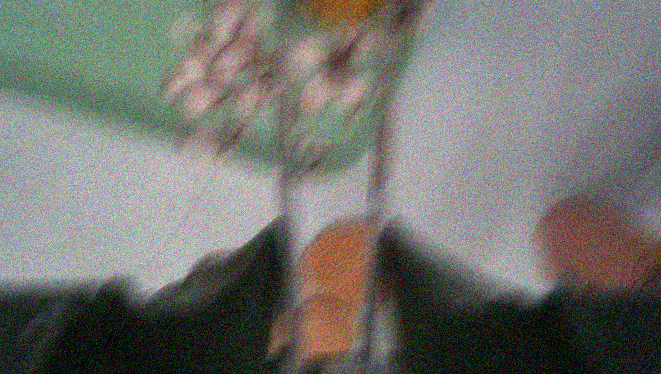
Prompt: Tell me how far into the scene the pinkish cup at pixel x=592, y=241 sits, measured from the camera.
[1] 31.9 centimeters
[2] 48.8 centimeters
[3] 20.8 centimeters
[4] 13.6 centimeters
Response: [3] 20.8 centimeters

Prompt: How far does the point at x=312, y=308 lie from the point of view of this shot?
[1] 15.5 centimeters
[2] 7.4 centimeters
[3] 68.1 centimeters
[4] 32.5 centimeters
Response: [4] 32.5 centimeters

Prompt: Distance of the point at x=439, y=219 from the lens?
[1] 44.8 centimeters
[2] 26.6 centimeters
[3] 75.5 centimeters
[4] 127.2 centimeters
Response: [2] 26.6 centimeters

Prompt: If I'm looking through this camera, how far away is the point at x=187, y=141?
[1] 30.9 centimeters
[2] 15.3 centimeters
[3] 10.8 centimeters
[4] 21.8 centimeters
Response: [4] 21.8 centimeters

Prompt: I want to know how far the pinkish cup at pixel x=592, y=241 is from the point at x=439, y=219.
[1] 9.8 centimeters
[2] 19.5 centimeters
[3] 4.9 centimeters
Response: [1] 9.8 centimeters

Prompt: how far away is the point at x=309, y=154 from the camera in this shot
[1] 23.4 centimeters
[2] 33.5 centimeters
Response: [1] 23.4 centimeters

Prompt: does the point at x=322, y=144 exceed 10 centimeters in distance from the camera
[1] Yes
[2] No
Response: [1] Yes

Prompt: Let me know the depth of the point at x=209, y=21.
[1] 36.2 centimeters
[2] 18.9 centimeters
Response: [2] 18.9 centimeters

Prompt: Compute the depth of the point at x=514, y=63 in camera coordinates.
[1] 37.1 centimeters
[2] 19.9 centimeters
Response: [2] 19.9 centimeters

